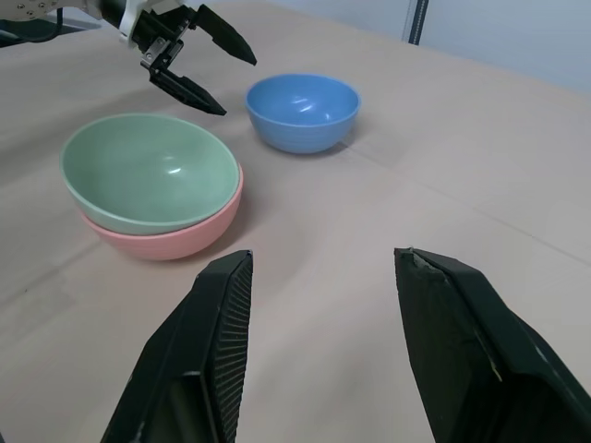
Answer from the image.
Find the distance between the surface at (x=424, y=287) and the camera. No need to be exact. about 3 in
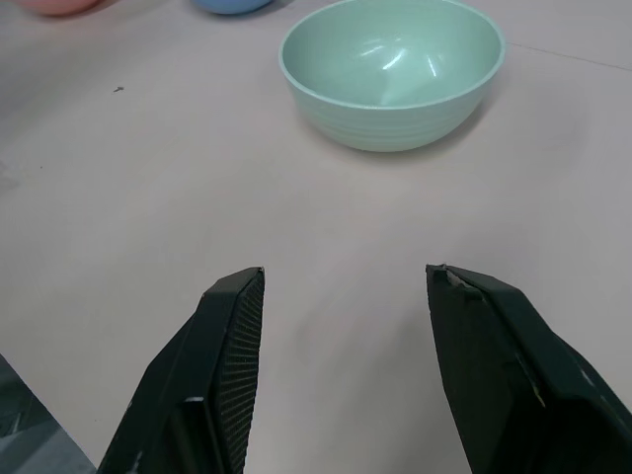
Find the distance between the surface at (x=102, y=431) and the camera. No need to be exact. about 7 in
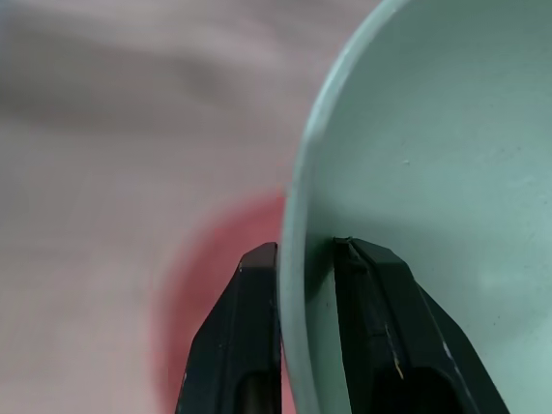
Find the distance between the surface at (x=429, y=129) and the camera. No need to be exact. about 4 in
